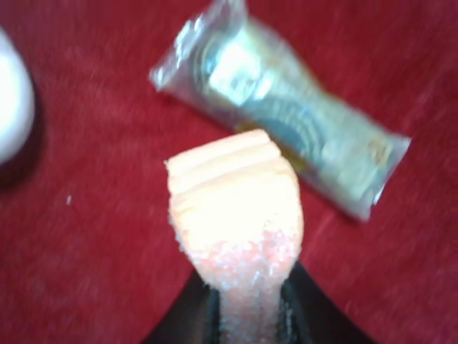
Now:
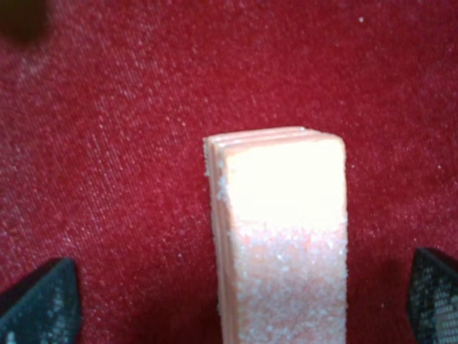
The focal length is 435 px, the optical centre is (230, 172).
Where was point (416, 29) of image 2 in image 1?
out of view
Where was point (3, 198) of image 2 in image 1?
out of view
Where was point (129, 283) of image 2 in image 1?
out of view
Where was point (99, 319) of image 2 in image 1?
out of view
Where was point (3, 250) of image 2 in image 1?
out of view
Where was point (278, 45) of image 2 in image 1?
out of view
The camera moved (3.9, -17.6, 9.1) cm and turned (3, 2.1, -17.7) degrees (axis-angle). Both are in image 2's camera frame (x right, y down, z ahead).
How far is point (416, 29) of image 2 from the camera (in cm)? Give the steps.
In image 1: out of view, so can't triangulate
Depth ≈ 12.6 cm
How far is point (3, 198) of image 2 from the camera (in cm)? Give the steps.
In image 1: out of view, so can't triangulate
Depth ≈ 11.5 cm
